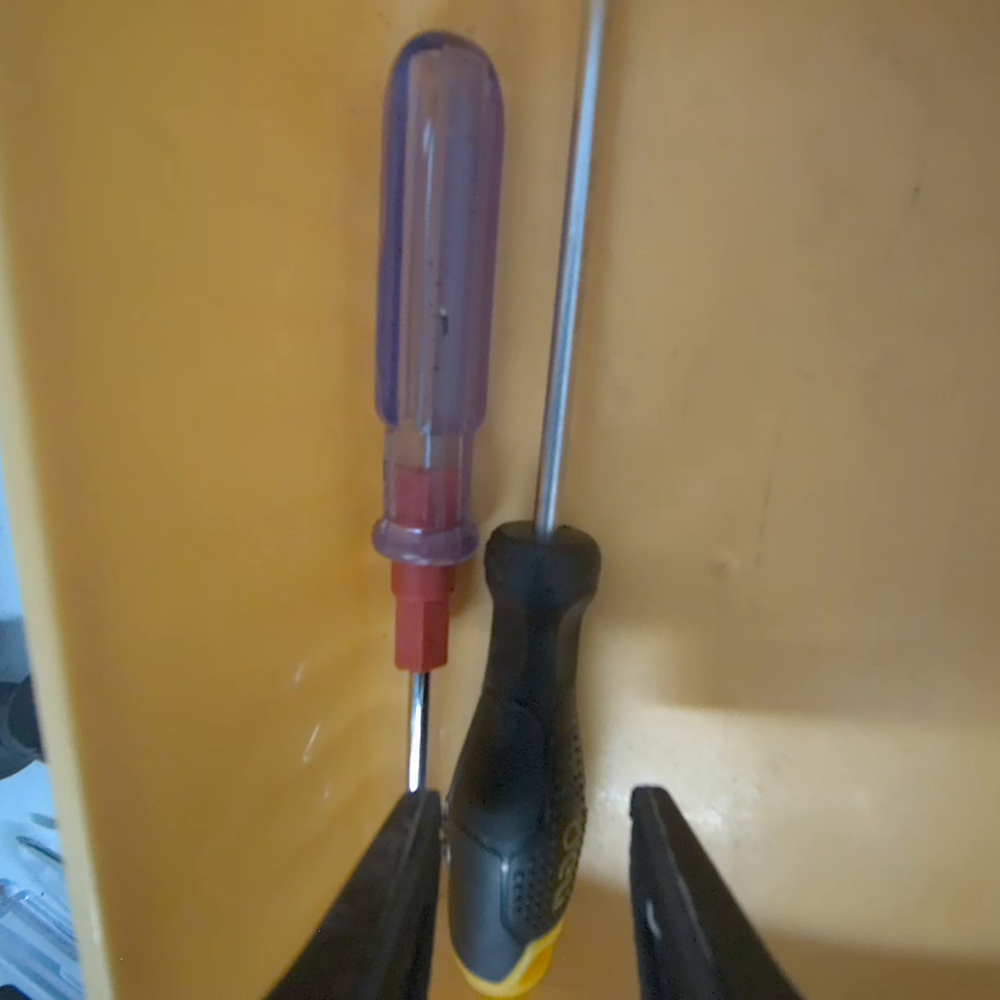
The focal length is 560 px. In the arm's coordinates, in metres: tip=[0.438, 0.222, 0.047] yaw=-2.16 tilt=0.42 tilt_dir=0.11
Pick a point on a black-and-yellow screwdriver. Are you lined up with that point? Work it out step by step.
Black-and-yellow screwdriver: at (536, 694)
Where the gripper would land: (540, 807)
Error right in the picture ≈ -0.001 m
Error up in the picture ≈ 0.018 m
Picture right, in the arm's axes = (cos(yaw), sin(yaw)) = (cos(-2.16), sin(-2.16)) = (-0.556, -0.831)
Picture up, in the arm's axes = (-sin(yaw), cos(yaw)) = (0.831, -0.556)
Move = error right × picture right + error up × picture up = -0.001 × (-0.556, -0.831) + 0.018 × (0.831, -0.556) = (0.016, -0.009) m
Target = tip + move = (0.438, 0.222) + (0.016, -0.009) = (0.454, 0.213) m
Distance to move = √(0.016² + (-0.009)²) = 0.018 m
Lined up (within 0.02 m)? 0.018 < 0.02, so yes
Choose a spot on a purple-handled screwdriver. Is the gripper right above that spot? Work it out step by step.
Purple-handled screwdriver: at (440, 258)
Where the gripper would land: (540, 807)
Error right in the picture ≈ -0.018 m
Error up in the picture ≈ 0.087 m
Picture right, in the arm's axes = (cos(yaw), sin(yaw)) = (cos(-2.16), sin(-2.16)) = (-0.556, -0.831)
Picture up, in the arm's axes = (-sin(yaw), cos(yaw)) = (0.831, -0.556)
Move = error right × picture right + error up × picture up = -0.018 × (-0.556, -0.831) + 0.087 × (0.831, -0.556) = (0.082, -0.033) m
Target = tip + move = (0.438, 0.222) + (0.082, -0.033) = (0.520, 0.189) m
Distance to move = √(0.082² + (-0.033)²) = 0.088 m
Lined up (within 0.02 m)? 0.088 ≥ 0.02, so no
